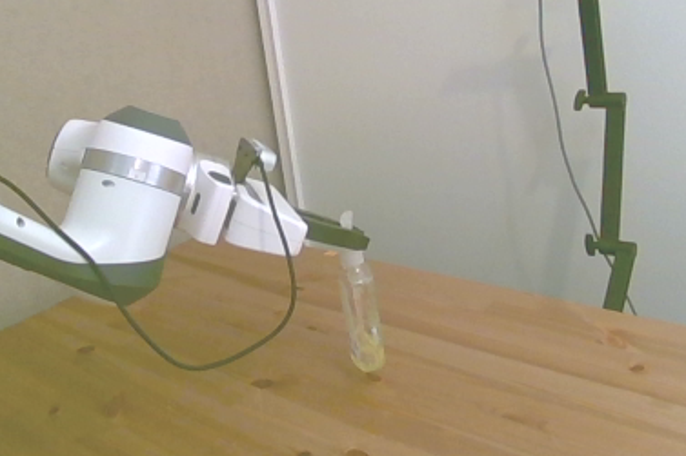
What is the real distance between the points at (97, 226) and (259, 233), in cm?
15.7
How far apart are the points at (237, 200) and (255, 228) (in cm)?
3.2
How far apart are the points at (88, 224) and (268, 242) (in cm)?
17.3
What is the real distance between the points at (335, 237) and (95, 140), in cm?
29.2
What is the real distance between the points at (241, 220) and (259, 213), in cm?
1.9
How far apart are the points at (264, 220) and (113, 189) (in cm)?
15.1
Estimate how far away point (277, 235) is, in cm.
70.4
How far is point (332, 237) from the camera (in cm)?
80.5
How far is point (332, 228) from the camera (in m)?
0.803
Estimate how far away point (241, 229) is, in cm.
70.1
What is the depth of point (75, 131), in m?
0.707
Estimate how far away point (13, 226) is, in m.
0.554
